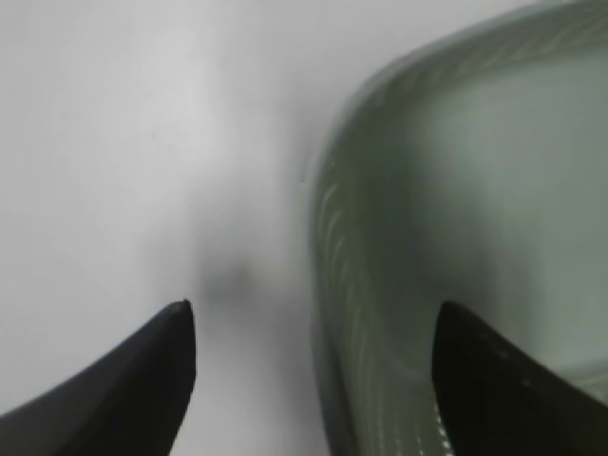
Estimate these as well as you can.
Estimate the distance from the camera to pixel (208, 336). In cm, please.
21.2
Estimate the distance from the camera to pixel (278, 411). In cm, please.
22.9
Estimate the distance from the camera to pixel (63, 104). In cm, please.
17.9
